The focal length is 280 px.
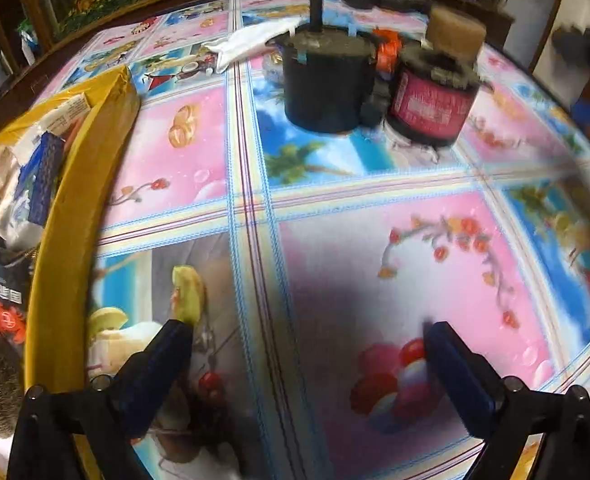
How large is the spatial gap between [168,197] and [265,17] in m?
0.344

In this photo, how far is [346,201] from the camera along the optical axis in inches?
5.66

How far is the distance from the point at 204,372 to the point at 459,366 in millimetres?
98

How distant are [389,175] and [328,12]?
19.6 centimetres

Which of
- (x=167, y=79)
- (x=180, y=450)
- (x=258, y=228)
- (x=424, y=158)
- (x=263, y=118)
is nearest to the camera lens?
(x=180, y=450)

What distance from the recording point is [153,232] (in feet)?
0.453

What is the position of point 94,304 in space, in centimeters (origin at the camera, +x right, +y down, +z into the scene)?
(-10.8, 3.4, 11.9)

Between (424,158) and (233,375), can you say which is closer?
(233,375)

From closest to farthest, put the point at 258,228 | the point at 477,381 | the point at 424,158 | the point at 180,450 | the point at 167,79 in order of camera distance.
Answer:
1. the point at 477,381
2. the point at 180,450
3. the point at 258,228
4. the point at 424,158
5. the point at 167,79

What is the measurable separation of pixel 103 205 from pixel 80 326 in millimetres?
80

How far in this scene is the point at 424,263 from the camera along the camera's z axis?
0.410ft

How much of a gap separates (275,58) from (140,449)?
0.272m

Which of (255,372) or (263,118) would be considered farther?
(263,118)

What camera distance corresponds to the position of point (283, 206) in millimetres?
143

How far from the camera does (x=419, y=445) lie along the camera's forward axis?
0.084 metres

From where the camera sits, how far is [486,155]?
163 mm

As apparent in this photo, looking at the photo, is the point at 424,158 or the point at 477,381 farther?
the point at 424,158

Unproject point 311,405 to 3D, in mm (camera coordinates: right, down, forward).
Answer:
(6, 65, 96)

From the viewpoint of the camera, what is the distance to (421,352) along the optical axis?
0.104 meters

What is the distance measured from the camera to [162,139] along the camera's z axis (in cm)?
17.6

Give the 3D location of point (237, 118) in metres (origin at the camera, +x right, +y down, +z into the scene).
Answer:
(-0.041, -0.086, 0.182)

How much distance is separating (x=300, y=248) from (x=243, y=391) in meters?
0.069

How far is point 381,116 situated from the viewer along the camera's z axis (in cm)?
15.5
